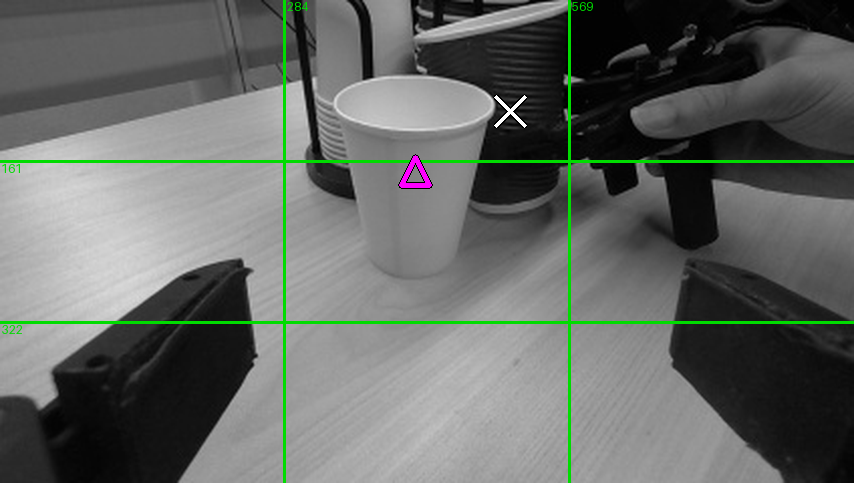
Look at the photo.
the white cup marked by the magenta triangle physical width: 6.4 cm.
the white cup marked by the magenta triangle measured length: 10.6 cm.
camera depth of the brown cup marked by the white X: 24.9 cm.
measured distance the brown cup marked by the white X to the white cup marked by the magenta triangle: 8.1 cm.
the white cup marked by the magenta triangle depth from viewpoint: 20.4 cm.
